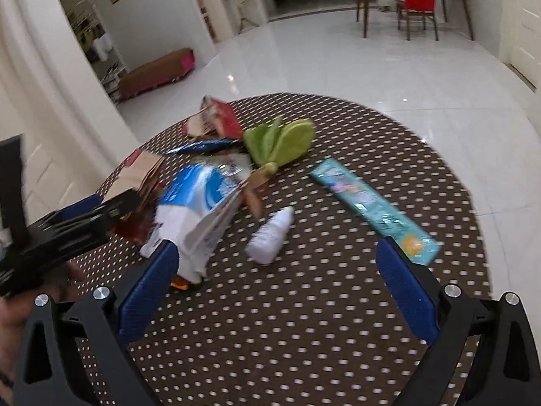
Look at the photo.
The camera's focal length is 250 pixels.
Query: Hey, the place where the small white bottle at (272, 230) is: how would the long teal wrapper at (376, 206) have to move to get there, in the camera's left/right, up/down and forward/back?
A: right 3.6 inches, down 0.7 inches, back 0.2 inches B: left 3.6 inches, down 0.7 inches, back 0.2 inches
Result: B
Query: Would a finger opening of 1.5 inches be too small for the small white bottle?
A: No B: Yes
Result: A
